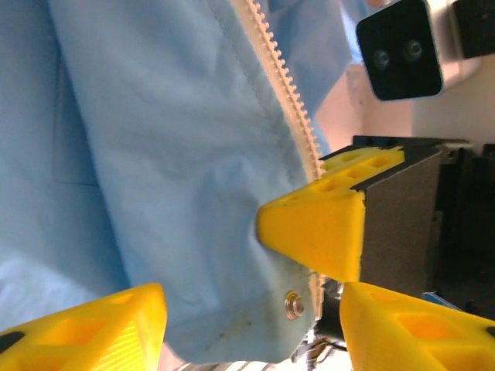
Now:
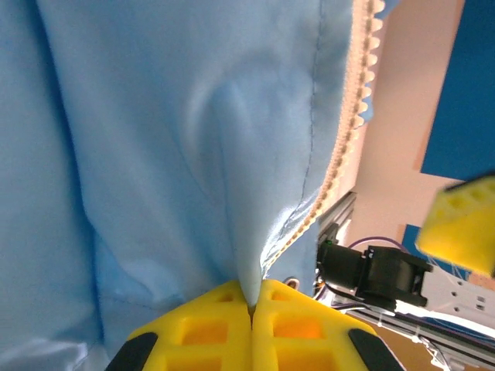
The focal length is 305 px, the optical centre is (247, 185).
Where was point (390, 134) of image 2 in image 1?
hidden
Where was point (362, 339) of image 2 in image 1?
on the gripper
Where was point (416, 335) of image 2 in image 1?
out of view
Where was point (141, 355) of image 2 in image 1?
on the gripper
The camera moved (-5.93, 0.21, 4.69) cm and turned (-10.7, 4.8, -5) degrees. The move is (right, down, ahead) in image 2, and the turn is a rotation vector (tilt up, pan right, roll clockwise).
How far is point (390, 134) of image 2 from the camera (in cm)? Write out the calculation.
Same point in image 1: hidden, so can't triangulate
Estimated depth: about 68.5 cm
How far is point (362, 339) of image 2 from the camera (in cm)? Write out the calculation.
Same point in image 1: it moves with the camera, so can't triangulate
Estimated depth: about 6.1 cm
